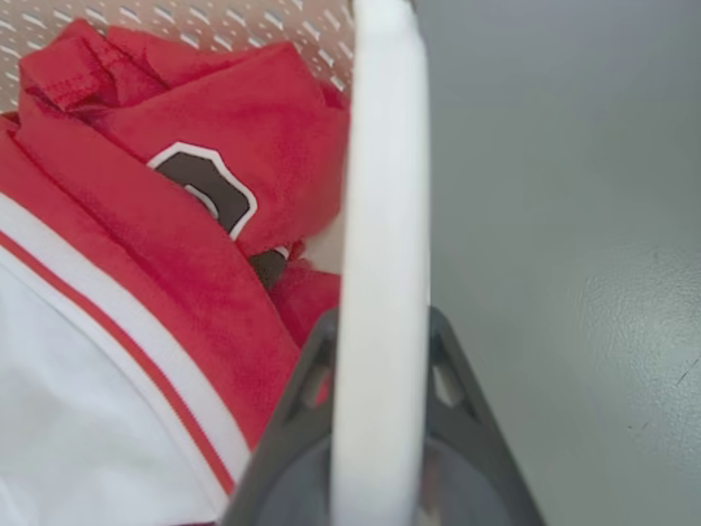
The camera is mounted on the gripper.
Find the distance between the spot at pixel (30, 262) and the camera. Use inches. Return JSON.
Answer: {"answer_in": 7.3}
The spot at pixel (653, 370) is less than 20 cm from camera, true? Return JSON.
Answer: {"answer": false}
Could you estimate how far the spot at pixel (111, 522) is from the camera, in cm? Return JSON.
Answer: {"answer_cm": 19.0}
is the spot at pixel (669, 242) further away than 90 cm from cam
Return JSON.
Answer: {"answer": false}
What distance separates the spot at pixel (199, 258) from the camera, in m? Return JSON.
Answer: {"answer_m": 0.190}
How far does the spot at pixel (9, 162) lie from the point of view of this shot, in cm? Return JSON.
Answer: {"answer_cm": 20.4}
